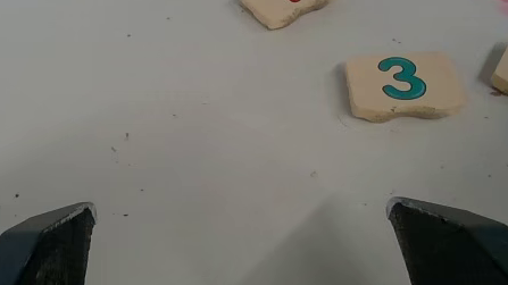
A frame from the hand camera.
### Suppose the planner flips the frame vertically. Which side, right or left, holds the tile at (389, 84)? Answer in JSON.
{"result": "right"}

### Which side of the tile at (389, 84) do I nudge, left or right, so it ends up farther from the middle of the image? Answer in JSON.
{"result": "left"}

